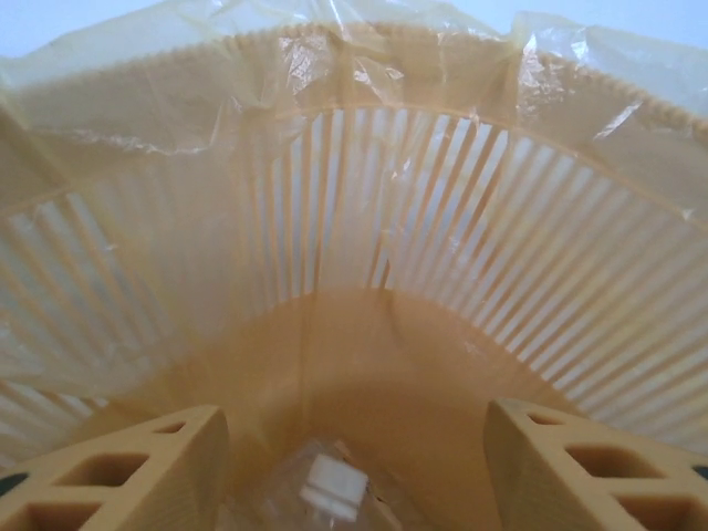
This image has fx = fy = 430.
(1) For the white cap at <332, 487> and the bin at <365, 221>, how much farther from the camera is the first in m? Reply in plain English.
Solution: That's about 0.113m.
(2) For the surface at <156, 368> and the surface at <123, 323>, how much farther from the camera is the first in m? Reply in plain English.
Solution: That's about 0.023m.
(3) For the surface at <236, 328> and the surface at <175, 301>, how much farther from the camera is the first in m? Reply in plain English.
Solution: That's about 0.030m.
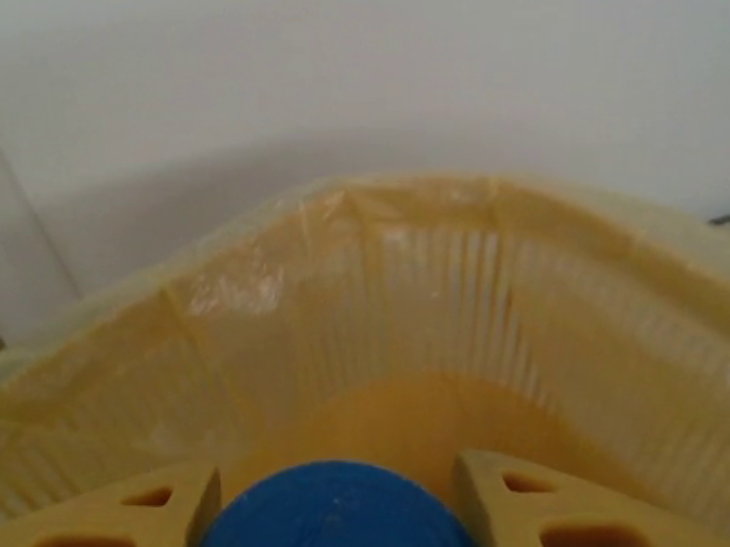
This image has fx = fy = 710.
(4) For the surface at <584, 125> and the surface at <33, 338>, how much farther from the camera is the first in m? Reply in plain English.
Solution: That's about 0.311m.
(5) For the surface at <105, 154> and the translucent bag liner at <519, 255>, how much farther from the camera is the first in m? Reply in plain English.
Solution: That's about 0.167m.
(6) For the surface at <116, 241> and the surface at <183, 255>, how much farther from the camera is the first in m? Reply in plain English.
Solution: That's about 0.243m.
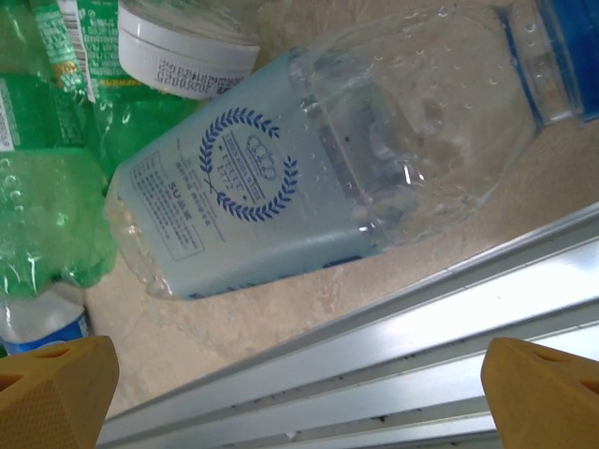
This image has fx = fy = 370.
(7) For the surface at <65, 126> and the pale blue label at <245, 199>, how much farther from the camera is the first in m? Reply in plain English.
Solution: That's about 0.064m.
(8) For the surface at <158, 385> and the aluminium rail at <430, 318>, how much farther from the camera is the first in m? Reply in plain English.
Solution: That's about 0.119m.
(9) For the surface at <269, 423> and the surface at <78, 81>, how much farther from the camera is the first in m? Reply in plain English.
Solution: That's about 0.059m.
